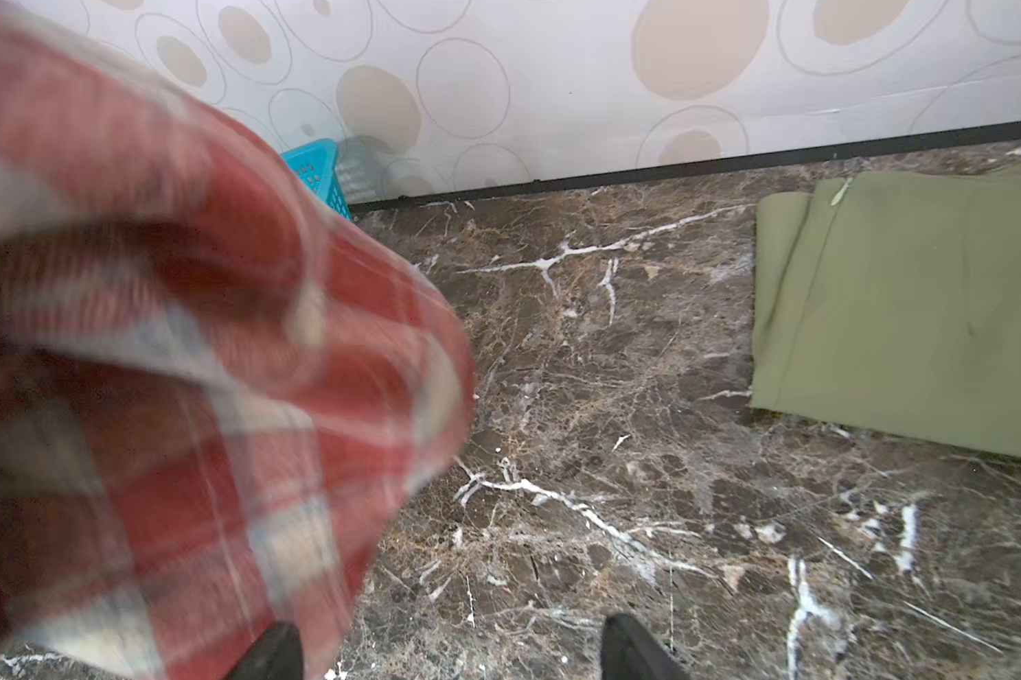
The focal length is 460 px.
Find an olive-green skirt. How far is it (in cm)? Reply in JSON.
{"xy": [935, 305], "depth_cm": 31.2}
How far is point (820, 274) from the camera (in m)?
0.331
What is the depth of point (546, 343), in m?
0.434
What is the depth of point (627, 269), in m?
0.434
